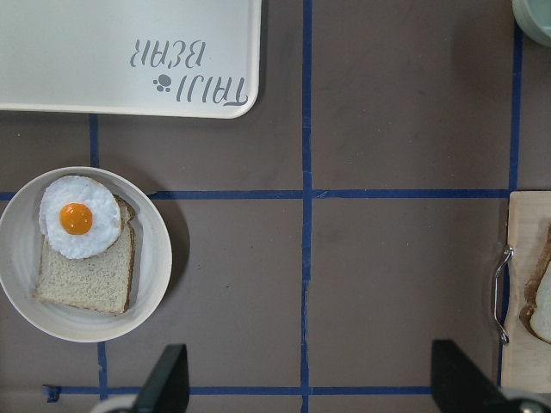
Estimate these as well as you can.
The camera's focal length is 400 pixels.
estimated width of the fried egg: 3.5 inches
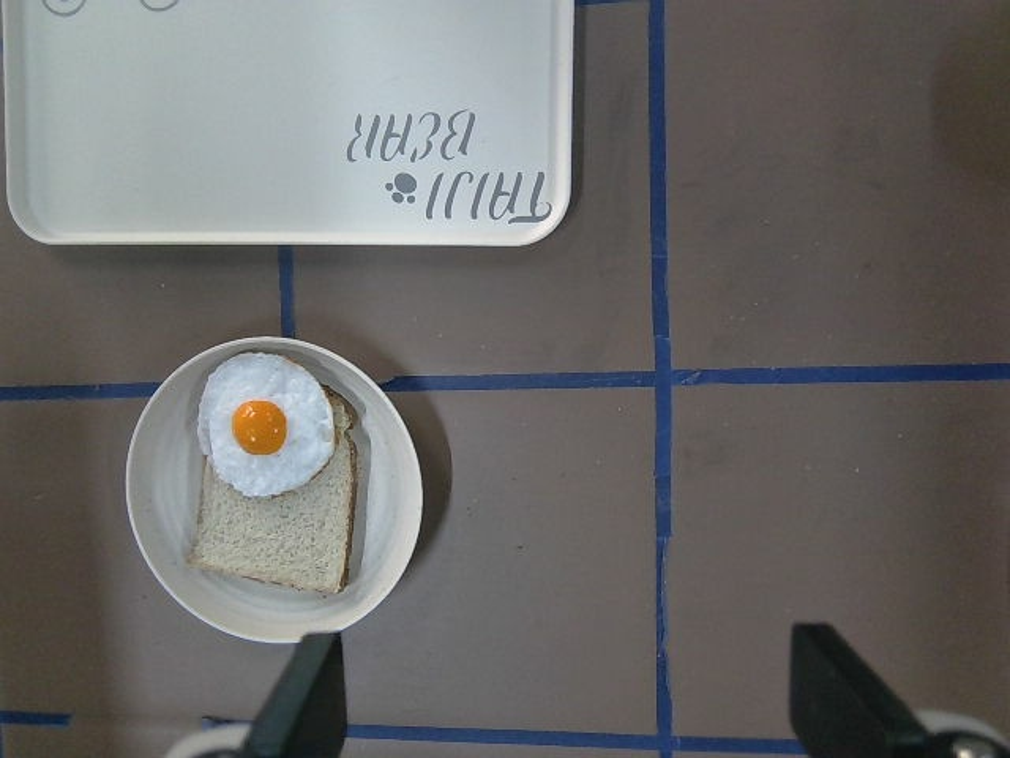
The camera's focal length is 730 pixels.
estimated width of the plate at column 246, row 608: 7.6 inches
